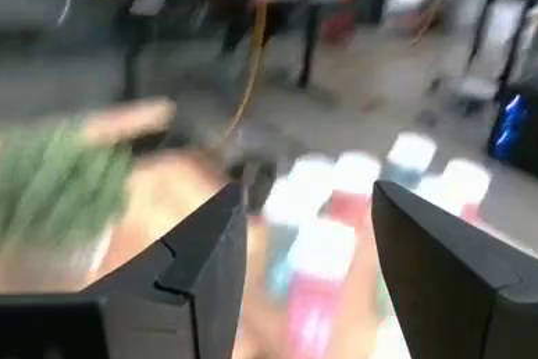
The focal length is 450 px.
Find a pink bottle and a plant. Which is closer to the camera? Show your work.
Pink bottle: at (323, 251), depth ≈ 20.2 cm
Plant: at (47, 202), depth ≈ 37.9 cm
Compare the depths: 20.2 < 37.9
Answer: pink bottle
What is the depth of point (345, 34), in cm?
502.4
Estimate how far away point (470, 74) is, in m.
3.943
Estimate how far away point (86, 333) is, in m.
0.036
